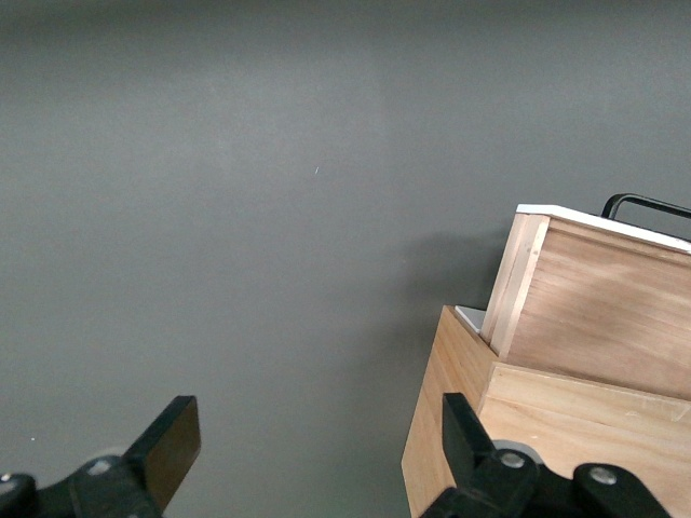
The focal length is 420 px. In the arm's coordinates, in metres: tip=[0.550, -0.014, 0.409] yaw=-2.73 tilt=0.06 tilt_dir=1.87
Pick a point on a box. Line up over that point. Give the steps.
Box: at (432, 416)
Going straight down, the gripper lands at: (343, 263)
Gap right in the picture ≈ 0.110 m
Gap up in the picture ≈ -0.189 m
Picture right, in the arm's axes = (cos(yaw), sin(yaw)) = (cos(-2.73), sin(-2.73)) = (-0.916, -0.400)
Picture up, in the arm's axes = (-sin(yaw), cos(yaw)) = (0.400, -0.916)
Move = gap right × picture right + gap up × picture up = 0.110 × (-0.916, -0.400) + (-0.189) × (0.400, -0.916) = (-0.176, 0.129) m
New position = tip + move = (0.550, -0.014) + (-0.176, 0.129) = (0.374, 0.115) m
Length of the move = √((-0.176)² + 0.129²) = 0.218 m
Already lined up (within 0.02 m)? 0.218 ≥ 0.02, so no
